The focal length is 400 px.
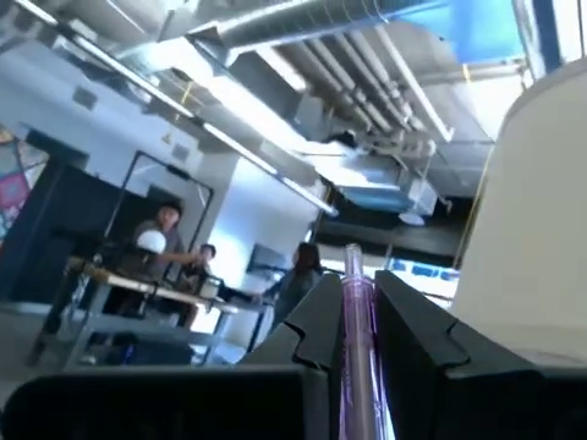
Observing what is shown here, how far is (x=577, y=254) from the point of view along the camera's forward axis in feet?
0.651

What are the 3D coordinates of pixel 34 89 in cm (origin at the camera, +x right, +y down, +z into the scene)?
(-232.8, -117.6, 374.7)

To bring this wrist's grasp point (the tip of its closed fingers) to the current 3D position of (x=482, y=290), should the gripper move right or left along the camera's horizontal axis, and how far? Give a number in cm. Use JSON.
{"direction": "right", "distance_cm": 9.4}

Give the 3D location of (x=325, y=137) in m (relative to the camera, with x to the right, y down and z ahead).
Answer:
(0.325, -0.812, 3.899)

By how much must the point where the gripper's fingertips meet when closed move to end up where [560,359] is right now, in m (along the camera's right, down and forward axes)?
(0.112, 0.048, 0.073)

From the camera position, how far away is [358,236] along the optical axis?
5.067 metres

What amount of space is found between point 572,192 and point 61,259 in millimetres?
4347

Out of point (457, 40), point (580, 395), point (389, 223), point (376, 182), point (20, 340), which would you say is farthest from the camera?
point (389, 223)

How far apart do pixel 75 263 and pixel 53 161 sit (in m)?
1.212

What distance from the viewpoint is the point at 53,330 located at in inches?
121.84

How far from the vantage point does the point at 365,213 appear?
5162 millimetres

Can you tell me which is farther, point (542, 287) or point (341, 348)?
point (542, 287)

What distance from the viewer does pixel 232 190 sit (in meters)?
4.606

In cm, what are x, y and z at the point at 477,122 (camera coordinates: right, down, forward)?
(180.7, -95.4, 375.1)

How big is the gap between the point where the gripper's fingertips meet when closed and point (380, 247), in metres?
4.935

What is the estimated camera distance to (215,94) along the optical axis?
12.381 ft

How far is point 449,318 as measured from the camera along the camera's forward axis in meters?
0.074

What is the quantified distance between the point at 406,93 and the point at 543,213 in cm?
362.4

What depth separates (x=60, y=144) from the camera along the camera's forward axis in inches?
152.41

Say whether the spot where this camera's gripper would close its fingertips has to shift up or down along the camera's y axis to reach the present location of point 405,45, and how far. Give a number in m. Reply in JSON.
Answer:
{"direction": "up", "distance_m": 1.399}

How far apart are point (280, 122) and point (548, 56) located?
2389 mm

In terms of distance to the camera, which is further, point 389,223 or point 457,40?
point 389,223

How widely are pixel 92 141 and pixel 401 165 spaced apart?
3128 millimetres

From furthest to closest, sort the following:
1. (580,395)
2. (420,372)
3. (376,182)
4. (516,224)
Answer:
1. (376,182)
2. (516,224)
3. (420,372)
4. (580,395)

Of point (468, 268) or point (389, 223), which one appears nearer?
point (468, 268)

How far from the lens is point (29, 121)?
3736 millimetres

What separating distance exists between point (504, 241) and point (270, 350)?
216mm
